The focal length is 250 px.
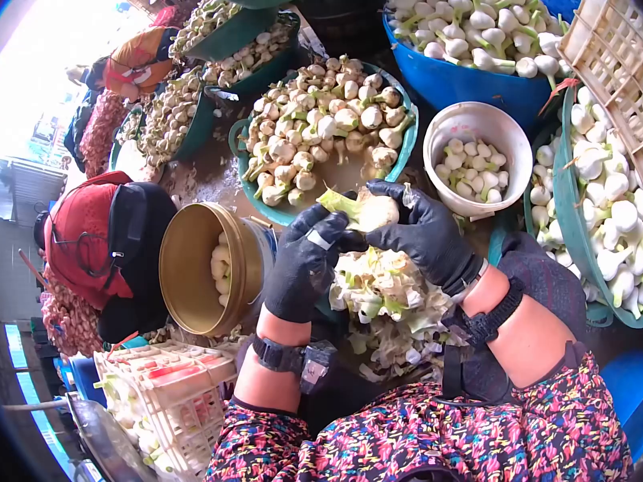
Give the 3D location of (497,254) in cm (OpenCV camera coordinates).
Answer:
(43.4, 3.4, 50.0)

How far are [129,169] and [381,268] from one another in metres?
1.259

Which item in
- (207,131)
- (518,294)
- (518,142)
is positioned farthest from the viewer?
(207,131)

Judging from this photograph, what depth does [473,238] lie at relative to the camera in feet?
2.036

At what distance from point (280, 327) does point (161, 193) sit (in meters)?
0.734

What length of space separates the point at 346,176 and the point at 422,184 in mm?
245

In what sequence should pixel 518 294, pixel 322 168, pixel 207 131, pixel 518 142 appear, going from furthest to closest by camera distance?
1. pixel 207 131
2. pixel 322 168
3. pixel 518 142
4. pixel 518 294

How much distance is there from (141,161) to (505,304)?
4.701 ft

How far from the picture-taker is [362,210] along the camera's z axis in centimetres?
27.2

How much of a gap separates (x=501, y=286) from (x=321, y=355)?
0.672 feet

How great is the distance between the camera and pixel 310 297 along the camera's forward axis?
0.276m

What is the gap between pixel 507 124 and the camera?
1.314 ft

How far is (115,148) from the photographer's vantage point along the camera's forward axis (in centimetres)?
116.5

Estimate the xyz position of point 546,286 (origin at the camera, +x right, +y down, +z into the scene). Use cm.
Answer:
(28.3, 5.9, 21.2)

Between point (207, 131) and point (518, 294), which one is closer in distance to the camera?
point (518, 294)

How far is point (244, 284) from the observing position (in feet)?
1.555

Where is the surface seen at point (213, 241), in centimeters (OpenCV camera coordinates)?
(-31.8, 0.3, 67.9)

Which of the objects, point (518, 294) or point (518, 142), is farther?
point (518, 142)

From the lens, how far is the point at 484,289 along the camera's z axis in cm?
19.8

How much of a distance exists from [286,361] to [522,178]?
0.586 meters

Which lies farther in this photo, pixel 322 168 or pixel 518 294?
pixel 322 168

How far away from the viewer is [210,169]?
3.331 ft

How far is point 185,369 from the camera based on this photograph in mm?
419
